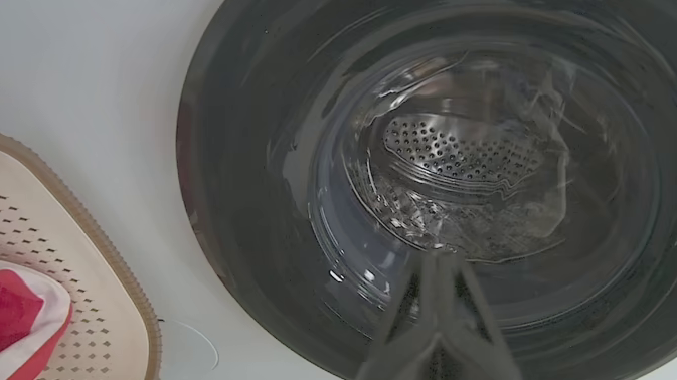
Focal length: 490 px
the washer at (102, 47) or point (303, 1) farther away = The washer at (102, 47).
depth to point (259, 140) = 43 cm.
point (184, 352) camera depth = 67 cm.
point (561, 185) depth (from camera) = 42 cm.
